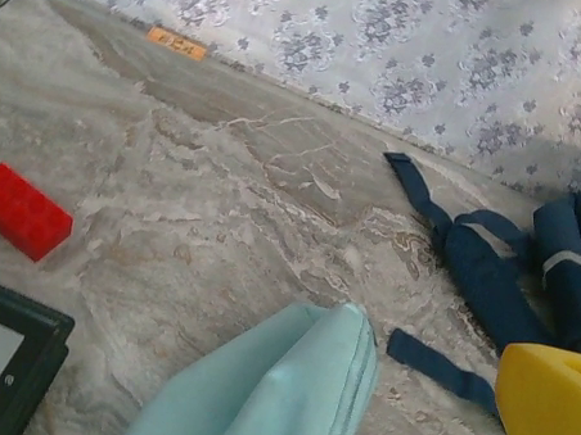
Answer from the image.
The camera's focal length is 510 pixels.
The end effector points straight at the pale green pouch after shifting 0.7 cm right and 13.6 cm down.
In the photo, the red brick is found to the left of the gripper.
Along where the gripper points, the separation between its tips and the pale green pouch is 10.4 cm.
The remaining forward travel before the fingers are even with the red brick is 20.7 cm.
